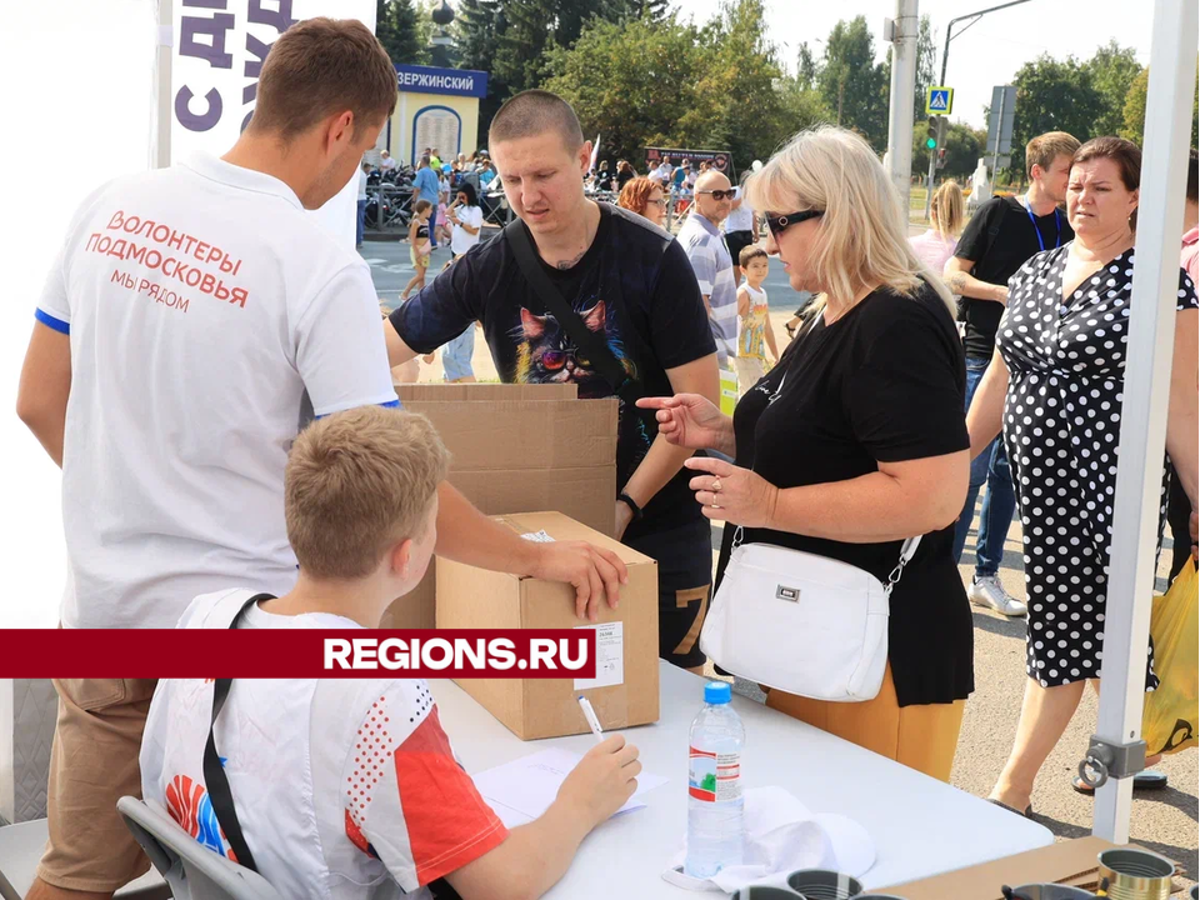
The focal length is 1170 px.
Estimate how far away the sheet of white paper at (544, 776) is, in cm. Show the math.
Edge pixels: (485, 801), (664, 778)
Real span: about 24.2 cm
Apparent span = sqrt((664 - 485)^2 + (801 - 778)^2) = 180 px
Distance from the camera = focal length * real span / apparent span = 1170 * 24.2 / 180 = 157.3 cm
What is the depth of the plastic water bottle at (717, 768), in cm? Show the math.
Edge pixels: (721, 682), (712, 877)
Real span: about 21.9 cm
Apparent span = sqrt((721 - 712)^2 + (877 - 682)^2) = 195 px
Distance from the camera = focal length * real span / apparent span = 1170 * 21.9 / 195 = 131.4 cm
